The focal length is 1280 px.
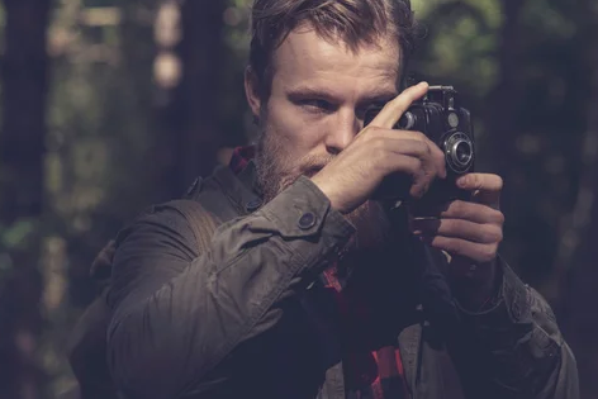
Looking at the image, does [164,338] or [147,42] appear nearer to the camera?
[164,338]

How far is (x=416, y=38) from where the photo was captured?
3.55 m

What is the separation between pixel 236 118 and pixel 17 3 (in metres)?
9.98

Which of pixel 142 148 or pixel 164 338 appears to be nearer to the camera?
pixel 164 338

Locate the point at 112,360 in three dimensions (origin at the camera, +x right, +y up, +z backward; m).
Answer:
(-0.44, -0.38, -3.02)

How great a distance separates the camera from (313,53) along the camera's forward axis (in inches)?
129

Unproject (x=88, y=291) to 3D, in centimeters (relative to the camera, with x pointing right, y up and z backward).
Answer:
(-433, -190, -2640)

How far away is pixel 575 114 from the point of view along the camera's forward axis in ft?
71.1

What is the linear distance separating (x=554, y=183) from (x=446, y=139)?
19.7m

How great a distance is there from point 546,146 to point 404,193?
65.3 feet

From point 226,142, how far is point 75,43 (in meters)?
8.59

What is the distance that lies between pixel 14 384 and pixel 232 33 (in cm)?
1210

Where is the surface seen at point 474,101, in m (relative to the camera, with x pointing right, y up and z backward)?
(3.35, 1.86, -24.39)

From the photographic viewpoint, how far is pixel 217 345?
9.51ft

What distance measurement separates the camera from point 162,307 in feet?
9.57

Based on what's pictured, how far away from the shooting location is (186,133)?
15473 millimetres

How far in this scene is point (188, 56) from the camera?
1577 centimetres

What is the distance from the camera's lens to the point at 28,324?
12.1 metres

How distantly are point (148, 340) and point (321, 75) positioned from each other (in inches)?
32.6

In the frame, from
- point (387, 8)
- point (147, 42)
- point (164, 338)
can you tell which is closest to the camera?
point (164, 338)

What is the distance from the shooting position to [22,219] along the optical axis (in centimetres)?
942

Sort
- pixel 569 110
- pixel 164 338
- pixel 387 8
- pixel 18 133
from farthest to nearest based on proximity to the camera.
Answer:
pixel 569 110, pixel 18 133, pixel 387 8, pixel 164 338

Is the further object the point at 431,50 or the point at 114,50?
the point at 114,50
